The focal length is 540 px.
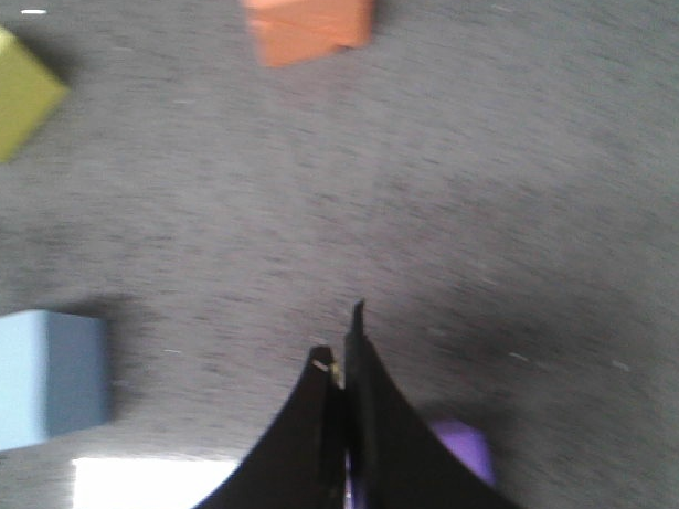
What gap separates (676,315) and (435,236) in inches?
5.28

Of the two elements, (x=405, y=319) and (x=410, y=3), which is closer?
(x=405, y=319)

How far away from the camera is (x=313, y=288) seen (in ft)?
1.01

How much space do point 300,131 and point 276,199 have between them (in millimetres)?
45

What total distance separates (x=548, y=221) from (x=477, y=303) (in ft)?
0.21

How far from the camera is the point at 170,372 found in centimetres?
30.3

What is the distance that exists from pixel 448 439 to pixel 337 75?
221 millimetres

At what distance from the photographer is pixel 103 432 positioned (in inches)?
11.74

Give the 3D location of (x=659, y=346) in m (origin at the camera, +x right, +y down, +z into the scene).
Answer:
(0.171, 0.049, 0.296)

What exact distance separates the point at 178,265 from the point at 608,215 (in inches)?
9.76

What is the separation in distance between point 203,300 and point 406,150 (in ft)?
0.49

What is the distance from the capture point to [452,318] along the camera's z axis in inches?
11.93

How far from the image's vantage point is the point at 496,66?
1.095ft

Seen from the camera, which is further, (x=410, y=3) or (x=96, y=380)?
(x=410, y=3)

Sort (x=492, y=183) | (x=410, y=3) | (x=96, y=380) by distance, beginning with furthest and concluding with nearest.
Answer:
1. (x=410, y=3)
2. (x=492, y=183)
3. (x=96, y=380)

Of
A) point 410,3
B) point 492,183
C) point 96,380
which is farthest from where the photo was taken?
point 410,3

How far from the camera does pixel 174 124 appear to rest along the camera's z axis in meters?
0.33

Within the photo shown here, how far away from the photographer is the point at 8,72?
299mm

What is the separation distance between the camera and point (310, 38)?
320mm

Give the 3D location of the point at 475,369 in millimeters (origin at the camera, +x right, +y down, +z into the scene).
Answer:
(73, 62, 297)

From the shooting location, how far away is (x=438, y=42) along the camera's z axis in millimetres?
339

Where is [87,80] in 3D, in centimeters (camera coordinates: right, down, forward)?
(-16.0, -11.1, 34.3)

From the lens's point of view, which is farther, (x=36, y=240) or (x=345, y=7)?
(x=36, y=240)
